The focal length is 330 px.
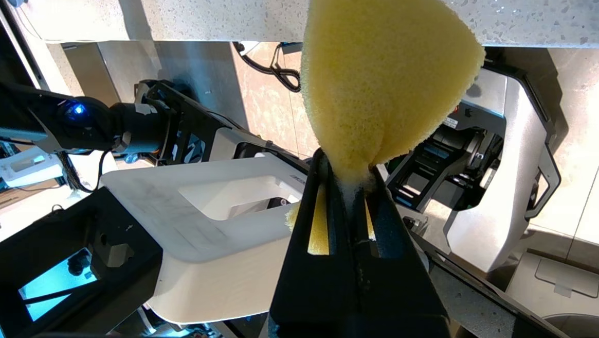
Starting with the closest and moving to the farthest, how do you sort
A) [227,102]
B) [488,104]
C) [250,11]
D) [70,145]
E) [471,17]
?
[471,17], [250,11], [70,145], [488,104], [227,102]

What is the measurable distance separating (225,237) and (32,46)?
129.3 cm

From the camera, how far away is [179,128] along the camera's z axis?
638 millimetres

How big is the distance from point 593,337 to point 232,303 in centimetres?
125.2

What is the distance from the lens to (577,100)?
1.08m

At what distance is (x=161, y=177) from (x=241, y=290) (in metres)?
0.14

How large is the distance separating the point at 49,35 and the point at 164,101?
629 mm

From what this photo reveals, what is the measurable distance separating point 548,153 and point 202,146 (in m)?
0.99

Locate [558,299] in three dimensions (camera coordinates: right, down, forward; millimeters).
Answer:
(919, 461, 1152)

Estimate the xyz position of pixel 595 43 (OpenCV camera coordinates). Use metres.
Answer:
(0.179, -0.076, 0.196)

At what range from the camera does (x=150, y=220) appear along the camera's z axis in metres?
0.27

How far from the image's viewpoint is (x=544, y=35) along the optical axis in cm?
20.9

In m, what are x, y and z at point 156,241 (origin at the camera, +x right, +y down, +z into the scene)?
(-0.106, 0.054, 0.251)

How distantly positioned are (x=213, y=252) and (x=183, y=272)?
26 mm

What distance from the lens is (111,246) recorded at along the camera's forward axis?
9.96 inches

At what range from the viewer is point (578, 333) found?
1022 mm

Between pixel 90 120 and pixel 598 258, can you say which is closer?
pixel 90 120

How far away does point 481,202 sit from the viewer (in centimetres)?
113.3

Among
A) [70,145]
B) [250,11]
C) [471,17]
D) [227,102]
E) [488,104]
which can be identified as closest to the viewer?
[471,17]

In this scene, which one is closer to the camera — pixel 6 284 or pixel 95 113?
pixel 6 284

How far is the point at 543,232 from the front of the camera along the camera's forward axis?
1311 mm

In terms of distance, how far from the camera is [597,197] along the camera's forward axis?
1.15 metres

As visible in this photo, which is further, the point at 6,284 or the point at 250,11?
the point at 250,11
